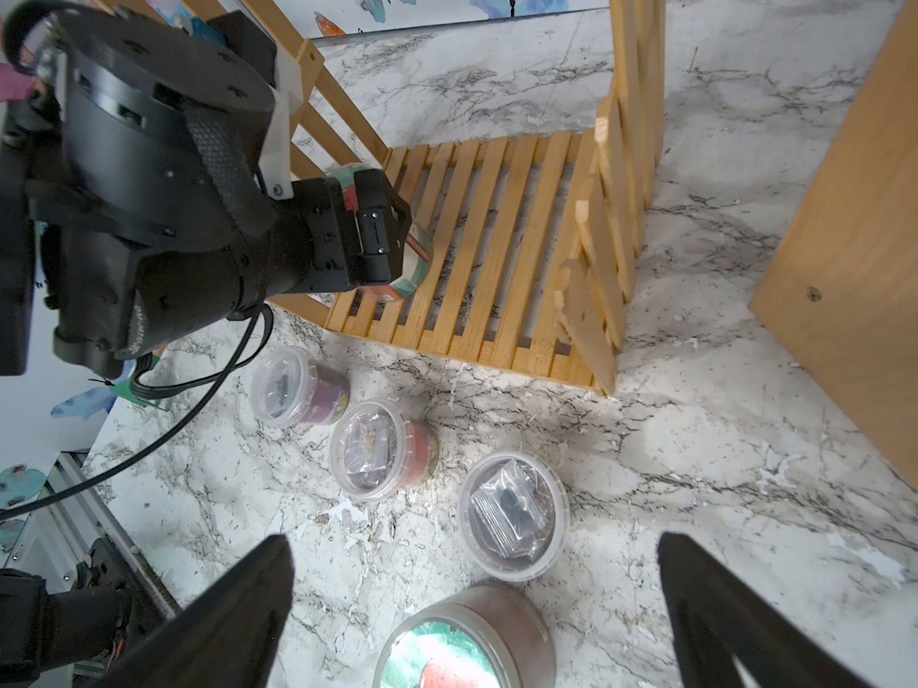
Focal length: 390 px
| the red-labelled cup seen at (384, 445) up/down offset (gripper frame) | Down 10.6 cm |
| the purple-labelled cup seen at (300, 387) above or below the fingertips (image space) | Above |
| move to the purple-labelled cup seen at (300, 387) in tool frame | Left 14.5 cm; down 9.4 cm; forward 21.8 cm |
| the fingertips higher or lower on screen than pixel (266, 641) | Higher |
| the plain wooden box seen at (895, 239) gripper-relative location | Right 15.4 cm; up 5.7 cm; forward 7.8 cm |
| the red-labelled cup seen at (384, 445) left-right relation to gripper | Left |
